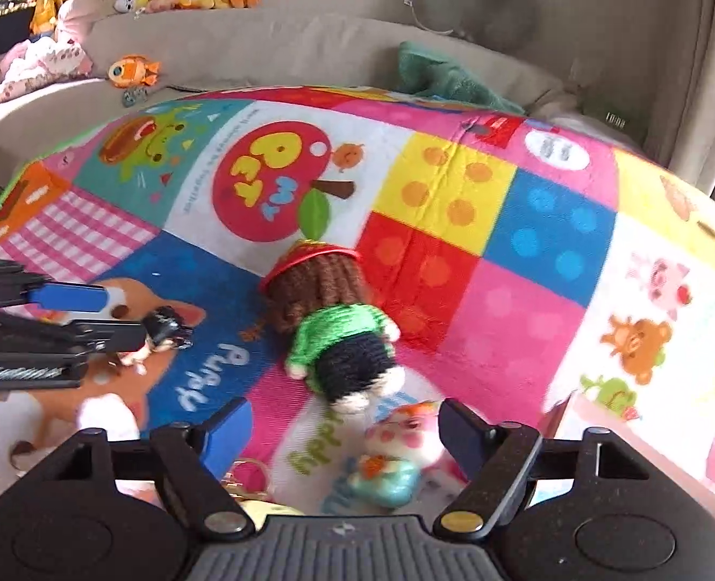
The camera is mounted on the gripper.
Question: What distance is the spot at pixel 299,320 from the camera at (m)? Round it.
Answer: 0.27 meters

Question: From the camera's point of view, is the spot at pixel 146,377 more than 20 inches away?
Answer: Nope

